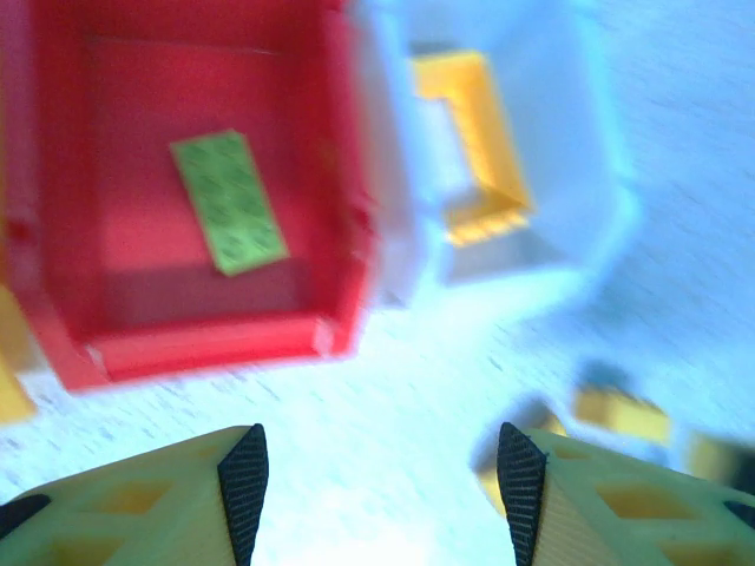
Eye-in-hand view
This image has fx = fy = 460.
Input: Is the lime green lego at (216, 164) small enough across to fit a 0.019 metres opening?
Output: No
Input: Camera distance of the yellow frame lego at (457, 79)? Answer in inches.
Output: Roughly 10.5 inches
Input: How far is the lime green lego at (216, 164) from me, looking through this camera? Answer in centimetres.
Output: Roughly 21.6 centimetres
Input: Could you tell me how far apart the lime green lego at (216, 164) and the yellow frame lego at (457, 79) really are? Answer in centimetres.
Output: Roughly 14.7 centimetres
